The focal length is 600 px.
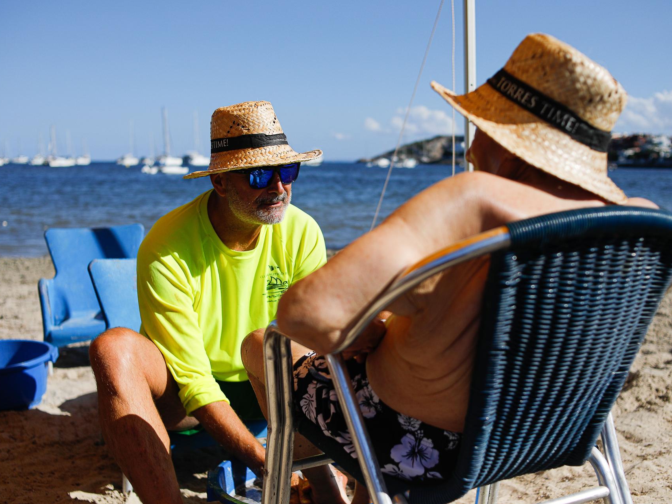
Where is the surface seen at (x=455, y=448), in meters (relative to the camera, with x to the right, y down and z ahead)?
(0.26, 0.43, 1.28)

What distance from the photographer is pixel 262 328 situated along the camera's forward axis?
182 centimetres

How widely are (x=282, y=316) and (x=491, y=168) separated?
0.55m

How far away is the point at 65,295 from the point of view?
15.6 feet

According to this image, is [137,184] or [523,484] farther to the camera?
[137,184]

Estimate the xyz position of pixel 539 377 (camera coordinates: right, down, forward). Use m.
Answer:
(0.39, 0.24, 1.13)

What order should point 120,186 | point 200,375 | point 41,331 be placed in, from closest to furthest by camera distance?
point 200,375, point 41,331, point 120,186

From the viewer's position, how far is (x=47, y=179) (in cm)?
4810

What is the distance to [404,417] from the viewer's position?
1.32m

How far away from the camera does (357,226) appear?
1702cm

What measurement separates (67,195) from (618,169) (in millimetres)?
62801

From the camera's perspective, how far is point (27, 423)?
10.7 ft

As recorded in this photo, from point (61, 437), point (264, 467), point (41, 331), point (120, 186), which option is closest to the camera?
point (264, 467)

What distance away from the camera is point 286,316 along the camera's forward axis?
1114 mm

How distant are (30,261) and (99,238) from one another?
18.6 feet

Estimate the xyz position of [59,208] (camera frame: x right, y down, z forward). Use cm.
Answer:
(-990, -154, 2167)

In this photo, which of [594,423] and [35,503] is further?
[35,503]

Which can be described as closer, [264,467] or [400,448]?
[400,448]

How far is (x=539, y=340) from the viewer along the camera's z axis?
1084 millimetres

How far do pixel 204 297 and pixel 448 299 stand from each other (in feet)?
4.91

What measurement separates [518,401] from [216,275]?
1.57 m

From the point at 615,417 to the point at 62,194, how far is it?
102 feet

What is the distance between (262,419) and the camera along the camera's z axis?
8.36ft
